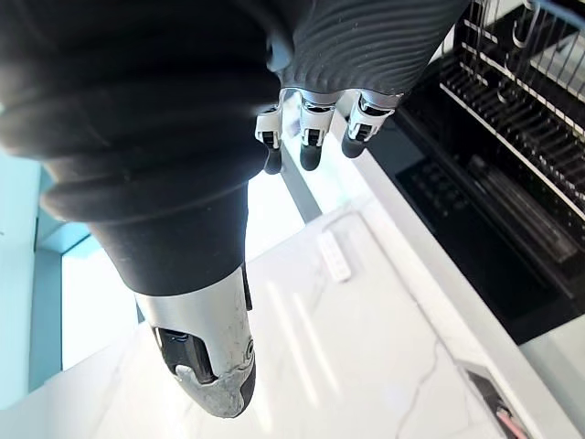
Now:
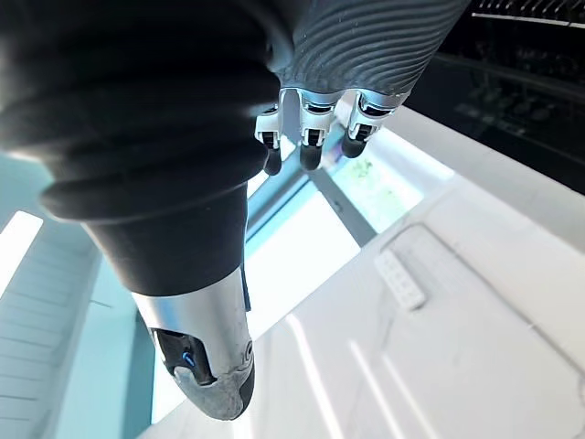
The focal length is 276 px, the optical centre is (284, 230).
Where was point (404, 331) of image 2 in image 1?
[330, 299]
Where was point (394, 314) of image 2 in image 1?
[325, 284]
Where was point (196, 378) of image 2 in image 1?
on the gripper
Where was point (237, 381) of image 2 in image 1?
on the gripper
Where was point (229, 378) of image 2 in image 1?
on the gripper
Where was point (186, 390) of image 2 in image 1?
on the gripper
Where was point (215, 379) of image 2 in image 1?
on the gripper
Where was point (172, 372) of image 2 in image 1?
on the gripper
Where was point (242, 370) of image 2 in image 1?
on the gripper
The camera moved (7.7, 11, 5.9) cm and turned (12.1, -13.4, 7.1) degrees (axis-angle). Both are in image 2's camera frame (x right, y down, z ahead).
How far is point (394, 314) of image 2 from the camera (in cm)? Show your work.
In image 1: (325, 284)
Lens distortion: small
With the camera's turn undone = (325, 284) rotated by (-12.1, 13.4, -7.1) degrees = (412, 344)
Shift in y = 344 - 314 = 30 px
Pixels from centre = 344 - 230 = 114 px
Depth = (focal length · move down - pixels from centre · move ahead) / shift = (276 · 11 - 114 · 5.9) / 30 = (3036 - 672.6) / 30 = 2363.4 / 30 = 78.8 cm
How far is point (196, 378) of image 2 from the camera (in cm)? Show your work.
In image 1: it moves with the camera, so can't triangulate
Estimated depth ≈ 7.4 cm
